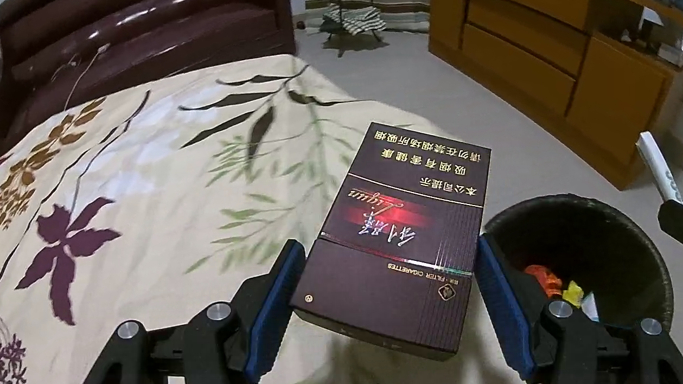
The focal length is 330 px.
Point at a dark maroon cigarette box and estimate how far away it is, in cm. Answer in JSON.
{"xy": [388, 273], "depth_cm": 10.2}
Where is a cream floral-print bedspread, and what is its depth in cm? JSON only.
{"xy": [140, 204], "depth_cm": 21.0}
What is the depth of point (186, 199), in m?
0.218
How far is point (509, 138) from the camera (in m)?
1.304
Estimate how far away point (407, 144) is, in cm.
14.1
